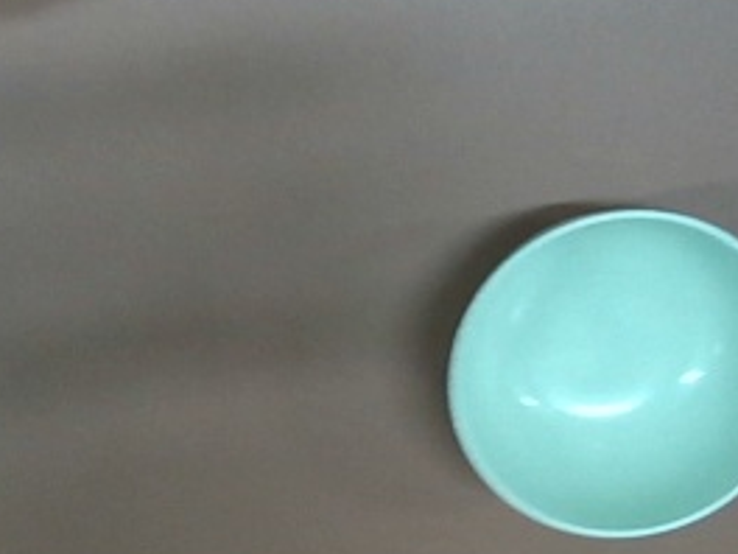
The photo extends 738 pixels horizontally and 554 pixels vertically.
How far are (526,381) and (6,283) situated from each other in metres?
0.23

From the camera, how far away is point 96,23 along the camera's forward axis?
0.43 metres

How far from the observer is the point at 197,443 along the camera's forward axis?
48.0 centimetres

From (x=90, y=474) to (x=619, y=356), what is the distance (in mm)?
239

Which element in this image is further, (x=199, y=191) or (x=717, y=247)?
(x=199, y=191)

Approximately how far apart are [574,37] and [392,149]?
8.4 centimetres

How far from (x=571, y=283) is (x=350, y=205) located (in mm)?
97

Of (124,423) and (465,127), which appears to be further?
(124,423)

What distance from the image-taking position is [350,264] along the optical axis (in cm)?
45.6

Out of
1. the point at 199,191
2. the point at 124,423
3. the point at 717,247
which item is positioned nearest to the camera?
the point at 717,247

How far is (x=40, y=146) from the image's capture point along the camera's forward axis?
17.47 inches

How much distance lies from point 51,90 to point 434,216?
0.16m

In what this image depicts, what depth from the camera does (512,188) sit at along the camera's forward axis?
44.6 centimetres

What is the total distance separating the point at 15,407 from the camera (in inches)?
18.79

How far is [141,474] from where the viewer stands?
0.48 m

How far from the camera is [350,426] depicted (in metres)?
0.48

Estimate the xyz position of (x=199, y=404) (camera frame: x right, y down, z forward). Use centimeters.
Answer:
(-7.4, 5.6, 47.5)

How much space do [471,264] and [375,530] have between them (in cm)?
13.2

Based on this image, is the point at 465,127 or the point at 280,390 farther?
the point at 280,390

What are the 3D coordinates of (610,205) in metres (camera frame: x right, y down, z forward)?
(0.100, -0.030, 0.448)

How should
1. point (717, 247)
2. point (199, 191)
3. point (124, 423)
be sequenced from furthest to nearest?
1. point (124, 423)
2. point (199, 191)
3. point (717, 247)

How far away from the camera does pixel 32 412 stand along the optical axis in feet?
1.57

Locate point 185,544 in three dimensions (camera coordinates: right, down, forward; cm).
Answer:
(-8.4, 12.2, 49.5)
